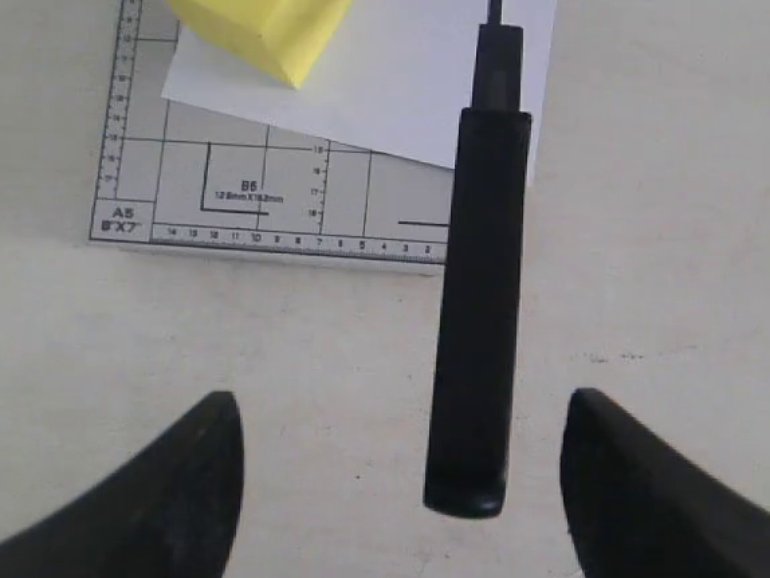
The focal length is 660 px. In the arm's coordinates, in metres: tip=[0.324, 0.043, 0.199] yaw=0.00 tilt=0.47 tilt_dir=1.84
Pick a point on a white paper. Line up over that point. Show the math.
White paper: at (388, 86)
Going straight down, the gripper lands at: (415, 415)
Gap right in the image ≈ -0.030 m
Gap up in the image ≈ 0.131 m
Image right, in the arm's axes = (cos(yaw), sin(yaw)) = (cos(0.00), sin(0.00)) = (1.000, 0.000)
Image up, in the arm's axes = (-sin(yaw), cos(yaw)) = (0.000, 1.000)
Move = gap right * image right + gap up * image up = -0.030 * (1.000, 0.000) + 0.131 * (0.000, 1.000) = (-0.030, 0.131) m
Target = tip + move = (0.324, 0.043) + (-0.030, 0.131) = (0.294, 0.174) m
Distance to move = sqrt((-0.030)^2 + 0.131^2) = 0.134 m
Lined up before moving (within 0.02 m)? 0.134 >= 0.02, so no
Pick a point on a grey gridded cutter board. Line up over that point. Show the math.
Grey gridded cutter board: at (191, 177)
Going straight down, the gripper lands at: (415, 415)
Gap right in the image ≈ -0.124 m
Gap up in the image ≈ 0.088 m
Image right, in the arm's axes = (cos(yaw), sin(yaw)) = (cos(0.00), sin(0.00)) = (1.000, 0.000)
Image up, in the arm's axes = (-sin(yaw), cos(yaw)) = (0.000, 1.000)
Move = gap right * image right + gap up * image up = -0.124 * (1.000, 0.000) + 0.088 * (0.000, 1.000) = (-0.124, 0.088) m
Target = tip + move = (0.324, 0.043) + (-0.124, 0.088) = (0.200, 0.131) m
Distance to move = sqrt((-0.124)^2 + 0.088^2) = 0.152 m
Lined up before moving (within 0.02 m)? 0.152 >= 0.02, so no
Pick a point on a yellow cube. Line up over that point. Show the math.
Yellow cube: at (275, 16)
Going straight down, the gripper lands at: (415, 415)
Gap right in the image ≈ -0.066 m
Gap up in the image ≈ 0.139 m
Image right, in the arm's axes = (cos(yaw), sin(yaw)) = (cos(0.00), sin(0.00)) = (1.000, 0.000)
Image up, in the arm's axes = (-sin(yaw), cos(yaw)) = (0.000, 1.000)
Move = gap right * image right + gap up * image up = -0.066 * (1.000, 0.000) + 0.139 * (0.000, 1.000) = (-0.066, 0.139) m
Target = tip + move = (0.324, 0.043) + (-0.066, 0.139) = (0.258, 0.182) m
Distance to move = sqrt((-0.066)^2 + 0.139^2) = 0.154 m
Lined up before moving (within 0.02 m)? 0.154 >= 0.02, so no
